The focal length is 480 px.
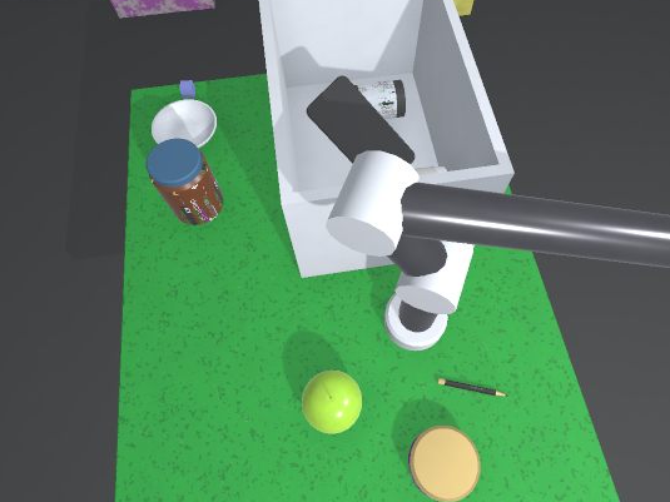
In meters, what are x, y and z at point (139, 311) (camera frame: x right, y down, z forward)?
(-0.280, 0.086, 0.709)

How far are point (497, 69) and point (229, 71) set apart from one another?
113.4cm

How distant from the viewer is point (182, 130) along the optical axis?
83.3 centimetres

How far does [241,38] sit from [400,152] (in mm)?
1737

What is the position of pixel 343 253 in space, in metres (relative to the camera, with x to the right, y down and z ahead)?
(0.012, 0.003, 0.661)

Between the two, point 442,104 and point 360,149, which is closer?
point 360,149

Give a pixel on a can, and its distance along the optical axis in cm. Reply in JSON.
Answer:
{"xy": [443, 463], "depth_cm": 57.9}

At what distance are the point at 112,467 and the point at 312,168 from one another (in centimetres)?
116.2

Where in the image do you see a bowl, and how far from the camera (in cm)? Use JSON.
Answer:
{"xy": [184, 122], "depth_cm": 84.1}

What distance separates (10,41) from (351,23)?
2068mm

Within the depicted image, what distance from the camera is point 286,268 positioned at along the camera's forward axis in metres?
0.727

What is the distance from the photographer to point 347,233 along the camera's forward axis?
421 mm

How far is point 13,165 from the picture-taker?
6.158 feet

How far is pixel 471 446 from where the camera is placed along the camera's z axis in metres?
0.585

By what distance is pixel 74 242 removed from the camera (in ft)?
5.694

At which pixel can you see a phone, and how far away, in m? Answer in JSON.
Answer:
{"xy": [355, 123], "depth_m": 0.641}

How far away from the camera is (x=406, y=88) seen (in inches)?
33.78

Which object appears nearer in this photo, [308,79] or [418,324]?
[418,324]

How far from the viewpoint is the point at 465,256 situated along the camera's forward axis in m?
0.490

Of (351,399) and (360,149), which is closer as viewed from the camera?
(351,399)

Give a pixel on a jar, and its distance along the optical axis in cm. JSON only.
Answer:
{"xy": [184, 180], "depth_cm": 65.5}
